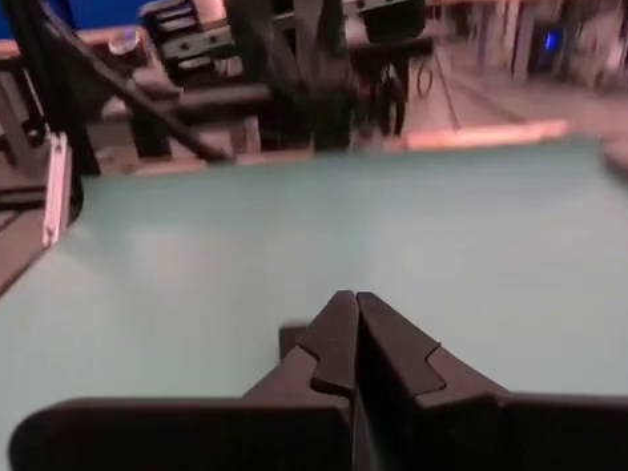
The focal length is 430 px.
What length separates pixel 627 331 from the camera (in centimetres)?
33.0

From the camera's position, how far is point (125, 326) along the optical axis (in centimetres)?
38.0

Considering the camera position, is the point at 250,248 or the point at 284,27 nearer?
the point at 284,27

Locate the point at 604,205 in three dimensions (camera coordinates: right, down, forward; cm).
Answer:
(33.2, -3.4, 49.1)

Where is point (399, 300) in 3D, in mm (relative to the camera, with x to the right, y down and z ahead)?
(76, 57, 383)

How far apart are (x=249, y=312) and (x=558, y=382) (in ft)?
0.806

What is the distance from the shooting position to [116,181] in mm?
660

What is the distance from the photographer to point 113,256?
47.9cm

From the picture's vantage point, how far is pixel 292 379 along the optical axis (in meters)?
0.062

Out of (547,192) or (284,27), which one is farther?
(547,192)

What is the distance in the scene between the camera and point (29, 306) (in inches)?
16.22

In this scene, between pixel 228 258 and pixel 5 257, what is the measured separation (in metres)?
0.269

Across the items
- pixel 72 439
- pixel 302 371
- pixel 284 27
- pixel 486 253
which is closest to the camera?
pixel 72 439

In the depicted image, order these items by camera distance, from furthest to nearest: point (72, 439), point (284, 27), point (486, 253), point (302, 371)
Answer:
point (486, 253) → point (284, 27) → point (302, 371) → point (72, 439)

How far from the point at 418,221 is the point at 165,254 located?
286mm

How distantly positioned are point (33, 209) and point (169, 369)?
1.339 ft

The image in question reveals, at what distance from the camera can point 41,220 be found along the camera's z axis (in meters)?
0.569

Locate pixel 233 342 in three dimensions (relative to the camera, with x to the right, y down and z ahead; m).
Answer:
(-0.067, 0.088, 0.355)

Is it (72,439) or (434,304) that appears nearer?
(72,439)

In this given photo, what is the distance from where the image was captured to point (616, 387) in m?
0.289

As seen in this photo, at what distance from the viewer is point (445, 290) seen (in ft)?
1.275
